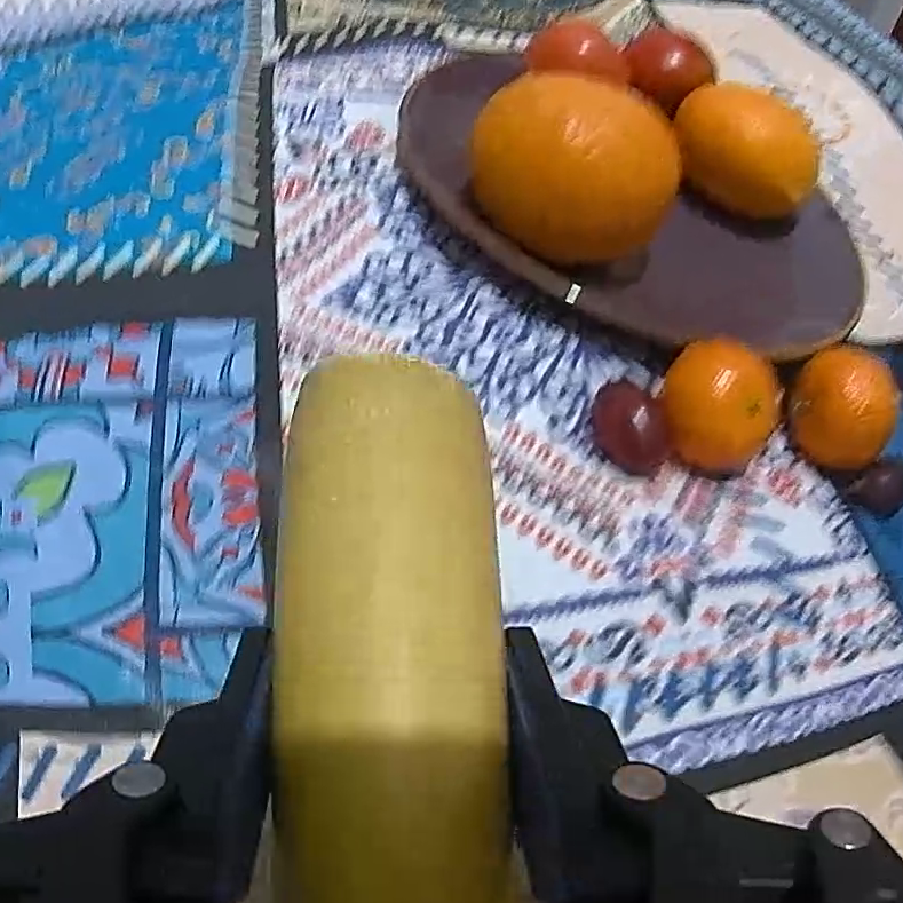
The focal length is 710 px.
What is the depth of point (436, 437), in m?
0.114
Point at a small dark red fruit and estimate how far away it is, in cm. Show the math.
Location: (623, 416)
Edges: (596, 393), (664, 461)
Size in the image = √((664 - 596)² + (461 - 393)²) = 96 px
Real size ≈ 2.6 cm
Depth = focal length × real size / size in the image = 710 × 2.6 / 96 = 19.2 cm
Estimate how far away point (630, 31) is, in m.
0.346
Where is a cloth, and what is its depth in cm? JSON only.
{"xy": [25, 266], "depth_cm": 21.2}
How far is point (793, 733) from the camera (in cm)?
13.9
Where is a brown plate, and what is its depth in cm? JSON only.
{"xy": [776, 286], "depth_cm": 23.1}
